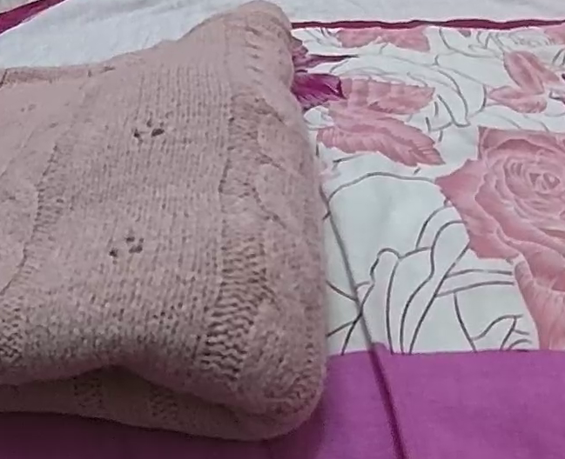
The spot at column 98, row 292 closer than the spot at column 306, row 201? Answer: Yes.
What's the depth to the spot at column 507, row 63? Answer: 11.9 in.
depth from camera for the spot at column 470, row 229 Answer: 7.5 in.
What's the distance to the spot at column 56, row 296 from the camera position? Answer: 4.8 in.
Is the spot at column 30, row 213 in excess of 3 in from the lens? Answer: Yes.
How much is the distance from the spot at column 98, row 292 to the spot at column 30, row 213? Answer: 1.8 in.
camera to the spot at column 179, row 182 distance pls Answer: 5.9 in.
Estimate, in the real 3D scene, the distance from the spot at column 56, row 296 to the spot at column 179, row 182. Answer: 1.9 in.
